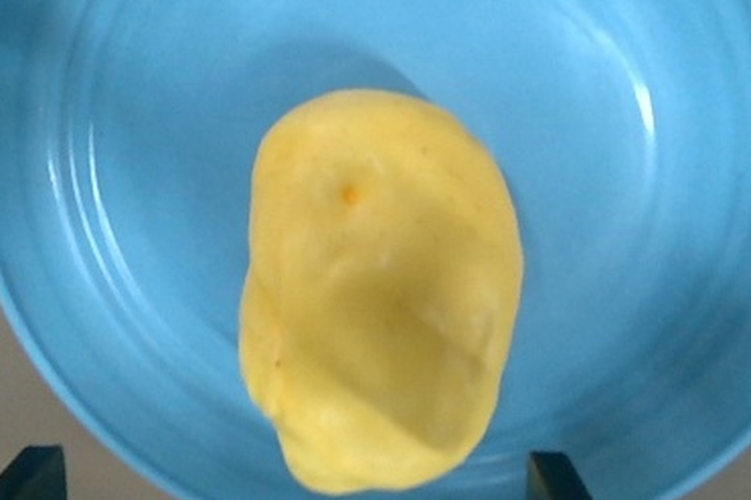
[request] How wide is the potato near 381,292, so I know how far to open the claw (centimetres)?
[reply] Roughly 5.6 cm.
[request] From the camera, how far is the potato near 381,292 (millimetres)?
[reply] 150 mm.
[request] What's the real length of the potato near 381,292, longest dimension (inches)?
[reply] Roughly 3.3 in at its longest.
